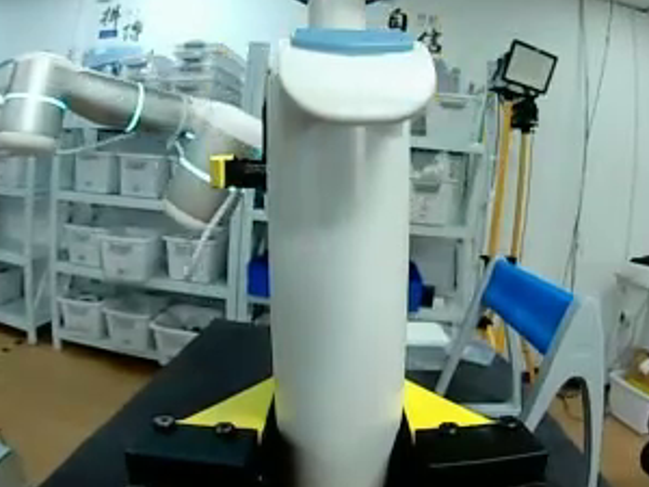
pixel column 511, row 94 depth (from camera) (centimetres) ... 188.2
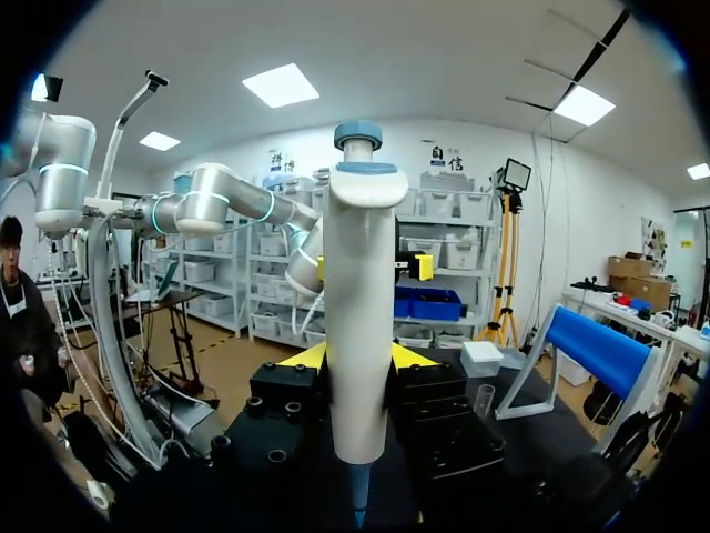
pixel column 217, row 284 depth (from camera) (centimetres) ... 268.9
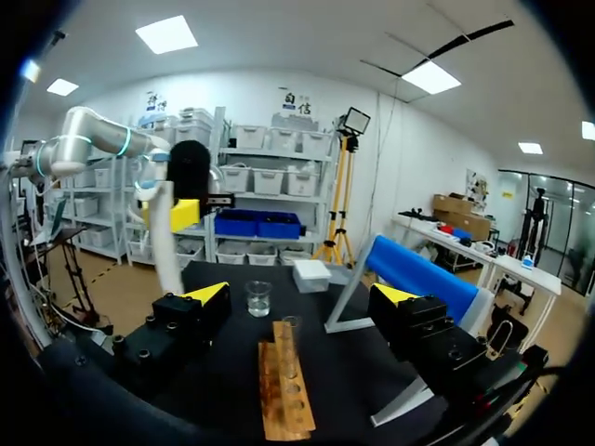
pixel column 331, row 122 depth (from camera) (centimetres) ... 232.7
